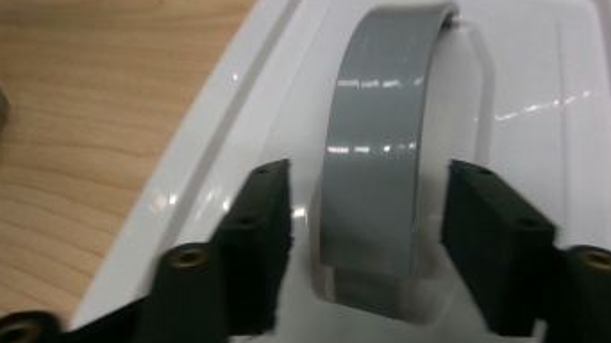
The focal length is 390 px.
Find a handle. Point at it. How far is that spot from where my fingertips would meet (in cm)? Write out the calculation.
Where the fingertips would meet: at (360, 197), depth ≈ 11.2 cm
Handle: at (381, 167), depth ≈ 9.7 cm
Ahead = object depth - fingertip depth = 9.7 - 11.2 = -1.5 cm
Right of the fingertips ≈ 0.4 cm
Down from the fingertips ≈ -0.8 cm
Straight-line distance = sqrt(ahead^2 + right^2 + down^2) = sqrt((-1.5)^2 + 0.4^2 + (-0.8)^2) = 1.7 cm
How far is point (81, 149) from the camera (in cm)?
16.3
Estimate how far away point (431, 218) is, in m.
0.130
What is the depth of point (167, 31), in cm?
19.9
